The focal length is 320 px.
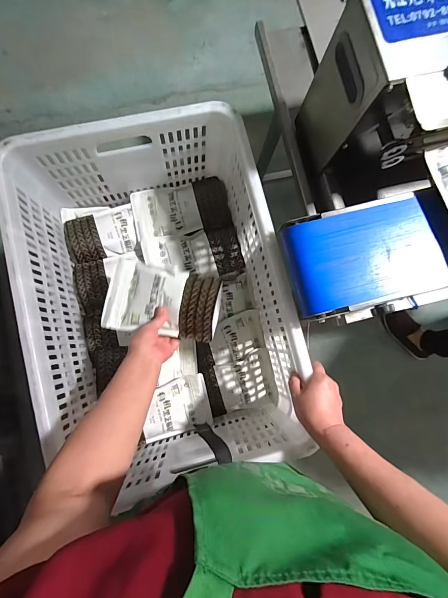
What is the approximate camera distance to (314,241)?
0.479 meters

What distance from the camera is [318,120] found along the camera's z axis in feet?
1.782

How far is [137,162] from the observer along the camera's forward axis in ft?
2.149

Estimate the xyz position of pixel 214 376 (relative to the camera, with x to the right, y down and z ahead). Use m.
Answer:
(-0.021, 0.176, 0.730)

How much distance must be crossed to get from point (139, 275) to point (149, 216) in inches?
7.61

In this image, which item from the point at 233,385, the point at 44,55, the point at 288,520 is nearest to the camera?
the point at 288,520

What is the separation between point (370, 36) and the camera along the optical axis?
0.383 m

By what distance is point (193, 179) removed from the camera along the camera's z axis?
753mm

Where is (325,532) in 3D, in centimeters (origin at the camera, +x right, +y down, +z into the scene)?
(7.5, 17.2, 23.6)

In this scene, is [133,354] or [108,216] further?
[108,216]

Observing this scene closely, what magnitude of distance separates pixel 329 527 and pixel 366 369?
3.820 ft

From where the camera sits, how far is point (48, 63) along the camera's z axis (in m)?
1.169

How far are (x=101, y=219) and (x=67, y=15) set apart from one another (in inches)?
50.25

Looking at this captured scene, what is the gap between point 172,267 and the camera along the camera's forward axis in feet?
2.354

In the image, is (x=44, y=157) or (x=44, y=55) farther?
(x=44, y=55)

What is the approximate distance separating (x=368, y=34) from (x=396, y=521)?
0.562 m

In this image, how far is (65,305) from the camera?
63.8cm

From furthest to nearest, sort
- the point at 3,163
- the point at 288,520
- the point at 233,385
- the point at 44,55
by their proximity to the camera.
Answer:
the point at 44,55 > the point at 233,385 > the point at 3,163 > the point at 288,520

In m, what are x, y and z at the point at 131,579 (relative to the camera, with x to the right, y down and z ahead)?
(-0.056, 0.168, 0.192)

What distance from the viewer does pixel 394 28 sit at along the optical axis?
38.0cm

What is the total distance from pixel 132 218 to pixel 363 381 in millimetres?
1082

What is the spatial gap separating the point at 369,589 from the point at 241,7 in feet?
5.807

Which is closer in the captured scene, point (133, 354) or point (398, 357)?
point (133, 354)
